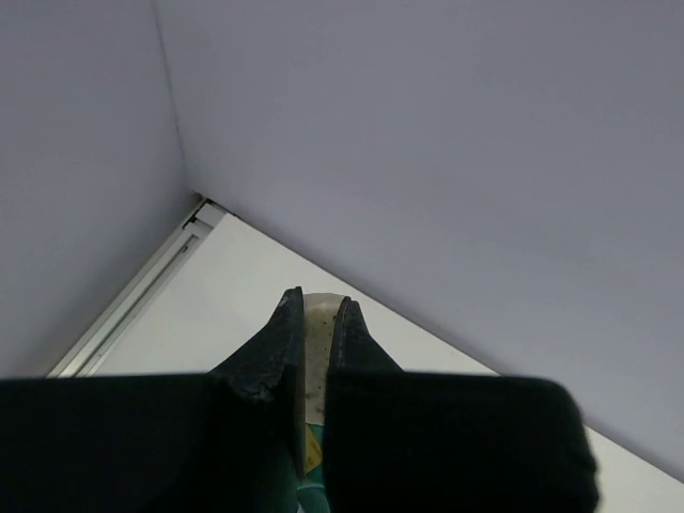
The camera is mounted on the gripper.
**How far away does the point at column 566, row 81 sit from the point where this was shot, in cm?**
19.2 centimeters.

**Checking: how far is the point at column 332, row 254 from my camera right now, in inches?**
16.8 inches.

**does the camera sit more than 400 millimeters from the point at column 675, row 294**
No.

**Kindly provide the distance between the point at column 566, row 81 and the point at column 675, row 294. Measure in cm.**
16.0 centimeters.

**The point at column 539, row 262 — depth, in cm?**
29.4 centimeters.

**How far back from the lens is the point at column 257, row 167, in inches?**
14.6 inches.

